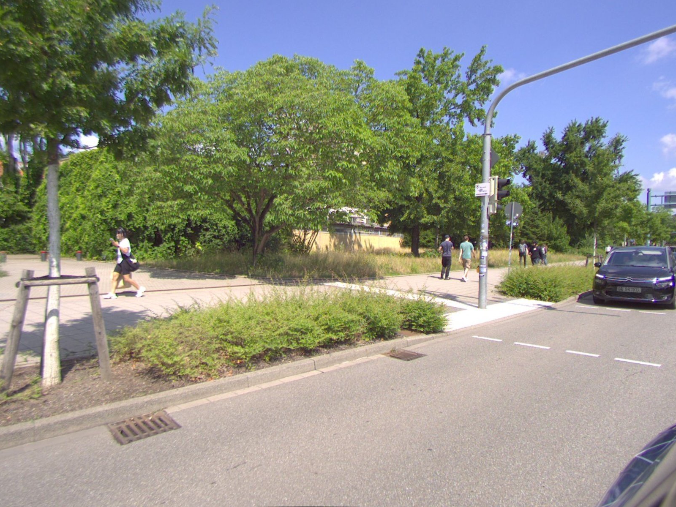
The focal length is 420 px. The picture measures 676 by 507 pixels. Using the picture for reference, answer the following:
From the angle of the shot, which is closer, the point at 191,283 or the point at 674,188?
the point at 191,283

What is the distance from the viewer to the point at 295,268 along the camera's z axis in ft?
54.6

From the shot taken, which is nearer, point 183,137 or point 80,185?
point 183,137

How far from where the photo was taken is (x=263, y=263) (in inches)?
654

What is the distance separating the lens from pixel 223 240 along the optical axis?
22286 mm

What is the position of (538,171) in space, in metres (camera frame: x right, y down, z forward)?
(27.27, -10.75, 59.10)

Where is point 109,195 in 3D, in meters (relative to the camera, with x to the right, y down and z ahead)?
(-10.99, -2.68, 19.49)

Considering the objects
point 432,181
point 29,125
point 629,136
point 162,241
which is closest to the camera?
point 29,125

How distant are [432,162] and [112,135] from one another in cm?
2331

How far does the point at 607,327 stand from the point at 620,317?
1.75 metres

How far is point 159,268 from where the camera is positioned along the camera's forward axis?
1677cm

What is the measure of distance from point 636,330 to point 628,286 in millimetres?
4004

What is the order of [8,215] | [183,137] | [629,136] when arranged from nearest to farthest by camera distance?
[183,137], [8,215], [629,136]

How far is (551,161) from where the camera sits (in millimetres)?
60031

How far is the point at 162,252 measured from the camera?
2107 cm

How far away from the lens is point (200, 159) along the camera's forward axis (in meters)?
12.7

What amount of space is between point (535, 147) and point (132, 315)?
65265 millimetres

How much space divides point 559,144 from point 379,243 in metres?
32.0

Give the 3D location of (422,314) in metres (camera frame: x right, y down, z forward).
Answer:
(1.48, 1.03, 7.55)

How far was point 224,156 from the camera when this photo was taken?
11955 mm

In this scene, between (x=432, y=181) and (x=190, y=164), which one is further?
(x=432, y=181)

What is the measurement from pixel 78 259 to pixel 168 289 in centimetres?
1266

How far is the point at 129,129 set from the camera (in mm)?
4153
